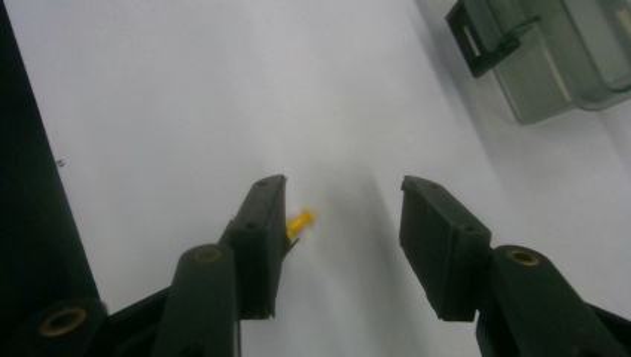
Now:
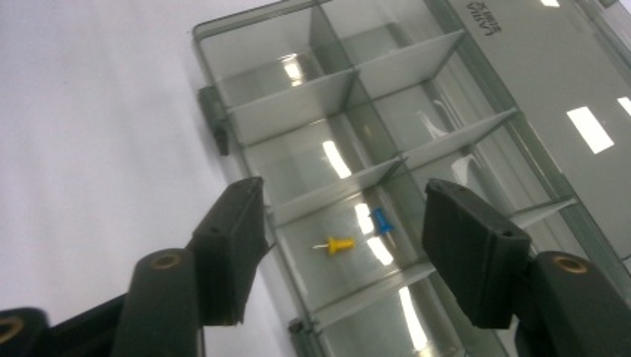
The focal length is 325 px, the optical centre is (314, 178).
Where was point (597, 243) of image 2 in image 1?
out of view
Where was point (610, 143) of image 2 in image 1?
out of view
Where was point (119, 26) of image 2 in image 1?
out of view
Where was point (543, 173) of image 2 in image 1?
out of view
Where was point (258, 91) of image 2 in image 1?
out of view
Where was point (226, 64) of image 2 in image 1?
out of view
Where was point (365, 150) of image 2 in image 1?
out of view
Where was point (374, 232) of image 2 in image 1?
out of view
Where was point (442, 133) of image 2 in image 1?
out of view
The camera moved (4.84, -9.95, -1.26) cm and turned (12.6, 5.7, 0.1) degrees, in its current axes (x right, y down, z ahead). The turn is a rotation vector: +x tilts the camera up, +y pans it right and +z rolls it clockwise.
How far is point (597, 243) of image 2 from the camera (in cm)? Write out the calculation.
Match in image 1: out of view, so can't triangulate
Depth ≈ 14.0 cm
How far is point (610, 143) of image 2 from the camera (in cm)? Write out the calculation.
Match in image 1: out of view, so can't triangulate
Depth ≈ 19.9 cm
